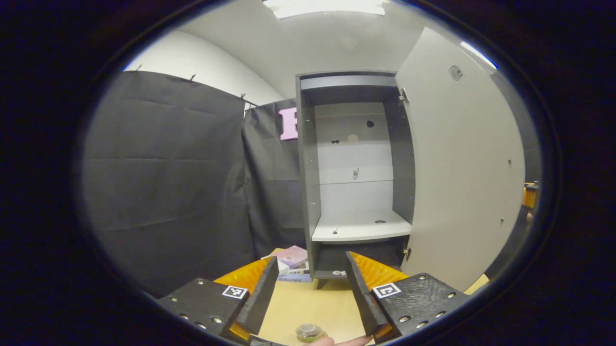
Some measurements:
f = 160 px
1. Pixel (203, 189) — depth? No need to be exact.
85 centimetres.
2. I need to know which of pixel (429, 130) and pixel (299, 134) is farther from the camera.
Pixel (299, 134).
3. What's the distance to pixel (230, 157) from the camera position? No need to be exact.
111 centimetres.
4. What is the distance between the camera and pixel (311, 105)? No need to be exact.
65 centimetres.
